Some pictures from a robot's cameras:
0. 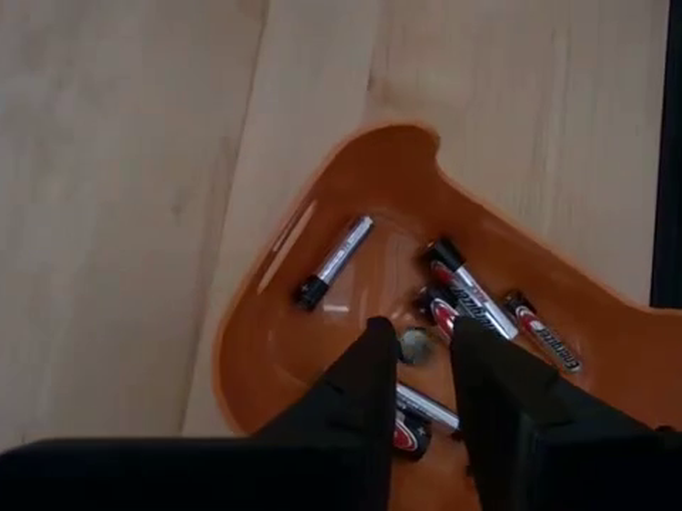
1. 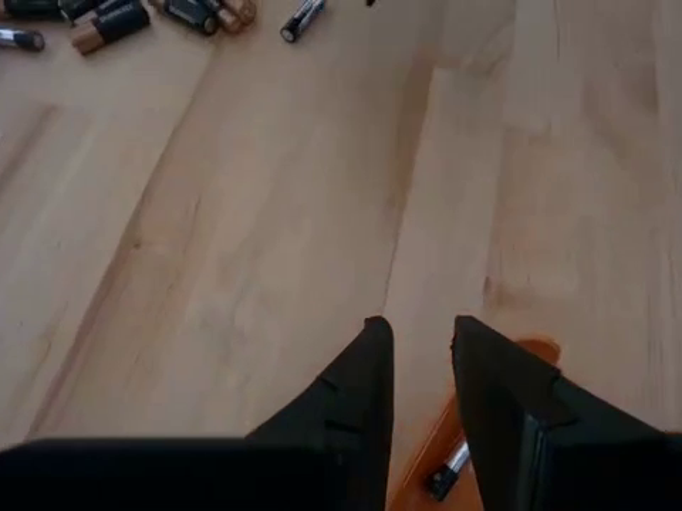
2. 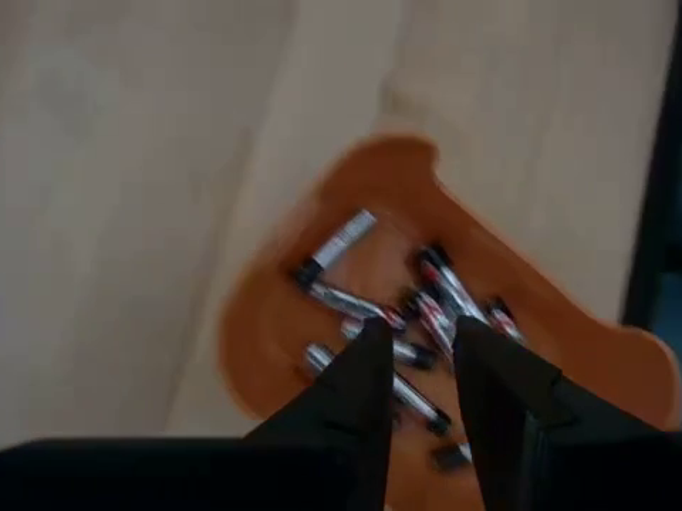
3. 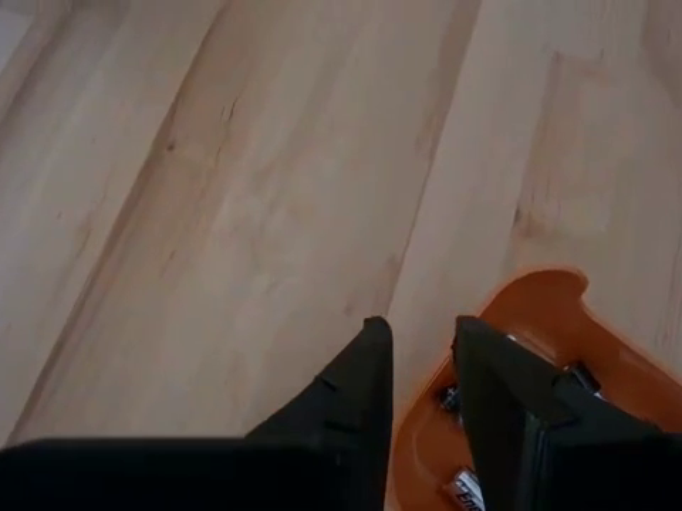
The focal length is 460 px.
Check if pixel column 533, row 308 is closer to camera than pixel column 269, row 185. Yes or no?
yes
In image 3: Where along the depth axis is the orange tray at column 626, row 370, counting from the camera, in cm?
17.7 cm
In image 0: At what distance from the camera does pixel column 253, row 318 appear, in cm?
15.0 cm
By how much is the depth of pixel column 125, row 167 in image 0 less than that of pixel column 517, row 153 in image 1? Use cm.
7.7 cm
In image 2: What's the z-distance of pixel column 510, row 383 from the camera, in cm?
6.9 cm
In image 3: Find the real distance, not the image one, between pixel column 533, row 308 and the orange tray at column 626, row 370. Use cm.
4.6 cm
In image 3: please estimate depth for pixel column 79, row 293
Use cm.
21.9 cm
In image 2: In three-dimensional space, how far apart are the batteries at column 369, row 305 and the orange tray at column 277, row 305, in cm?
3.7 cm
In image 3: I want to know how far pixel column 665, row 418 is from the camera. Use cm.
17.8 cm
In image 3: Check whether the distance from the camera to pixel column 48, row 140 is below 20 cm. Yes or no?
no
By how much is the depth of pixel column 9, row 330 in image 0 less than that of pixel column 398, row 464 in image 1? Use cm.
2.6 cm
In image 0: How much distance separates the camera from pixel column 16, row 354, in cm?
16.5 cm
